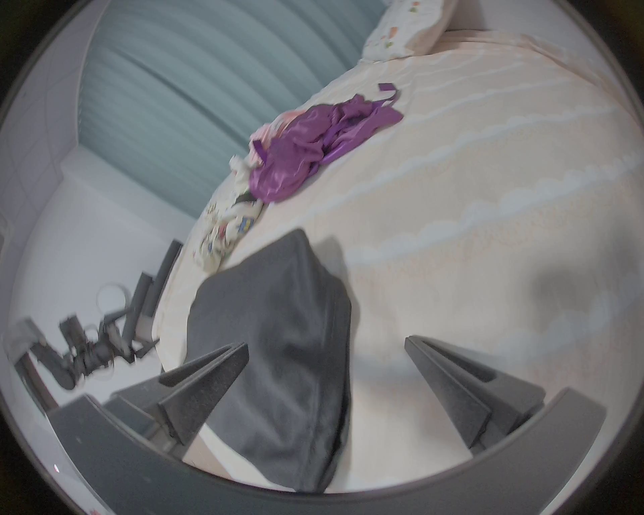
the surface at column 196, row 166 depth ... 61.9 inches
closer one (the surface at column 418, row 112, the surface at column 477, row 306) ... the surface at column 477, row 306
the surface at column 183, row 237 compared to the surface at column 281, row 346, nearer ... the surface at column 281, row 346
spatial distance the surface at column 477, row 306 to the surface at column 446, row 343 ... 1.0 inches
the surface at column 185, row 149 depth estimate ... 53.7 inches
